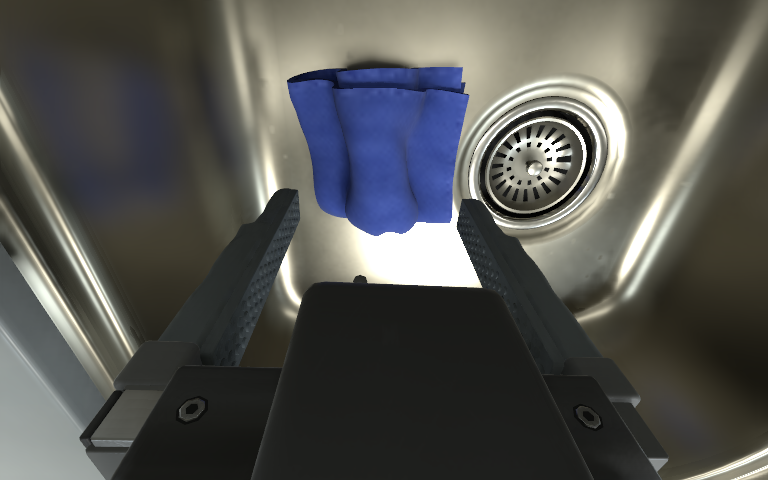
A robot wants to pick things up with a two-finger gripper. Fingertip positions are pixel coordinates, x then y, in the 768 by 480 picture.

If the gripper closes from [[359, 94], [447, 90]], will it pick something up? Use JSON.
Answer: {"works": false, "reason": "finger_hits_object"}

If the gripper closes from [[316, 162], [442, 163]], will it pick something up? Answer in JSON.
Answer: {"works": true}

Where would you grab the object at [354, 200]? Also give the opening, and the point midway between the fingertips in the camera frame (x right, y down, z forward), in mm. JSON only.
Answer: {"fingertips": [[330, 92], [476, 91]], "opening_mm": 90, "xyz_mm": [12, -91, 202]}

